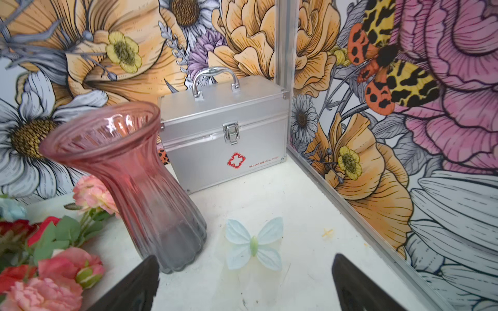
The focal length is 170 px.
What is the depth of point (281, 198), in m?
0.36
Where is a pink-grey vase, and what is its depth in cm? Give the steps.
Location: (151, 205)
Edges: (84, 114), (206, 239)
Size in the image = √((206 - 84)² + (239 - 114)²) = 175 px
Real size ≈ 21.9 cm
Distance = focal length × real size / size in the image = 170 × 21.9 / 175 = 21.3 cm
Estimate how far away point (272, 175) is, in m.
0.41
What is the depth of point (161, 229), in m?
0.22
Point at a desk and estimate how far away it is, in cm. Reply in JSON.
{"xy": [296, 205], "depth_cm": 34.2}
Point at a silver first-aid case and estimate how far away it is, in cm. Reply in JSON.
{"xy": [223, 139], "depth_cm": 34.5}
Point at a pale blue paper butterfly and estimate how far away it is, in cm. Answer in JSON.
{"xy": [253, 245], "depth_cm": 28.9}
